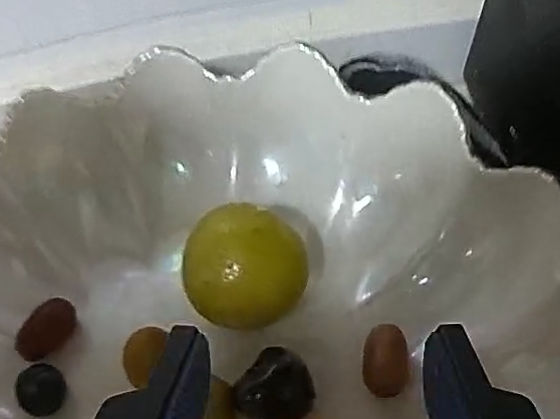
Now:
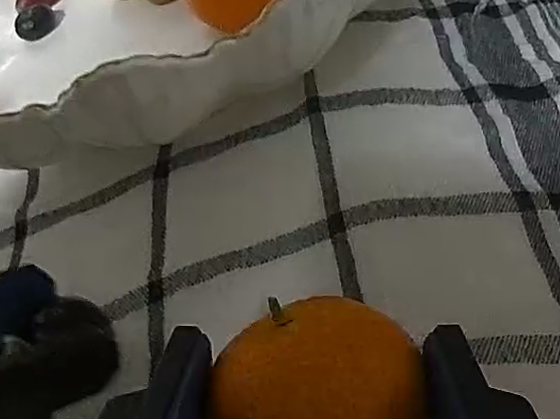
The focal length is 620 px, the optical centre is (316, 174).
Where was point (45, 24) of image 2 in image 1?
[54, 396]
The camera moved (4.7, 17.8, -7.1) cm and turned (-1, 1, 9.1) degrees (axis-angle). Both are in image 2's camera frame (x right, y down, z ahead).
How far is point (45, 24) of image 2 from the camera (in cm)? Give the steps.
Same point in image 1: (54, 396)
Lens distortion: too large to triangulate
Depth ≈ 29.0 cm
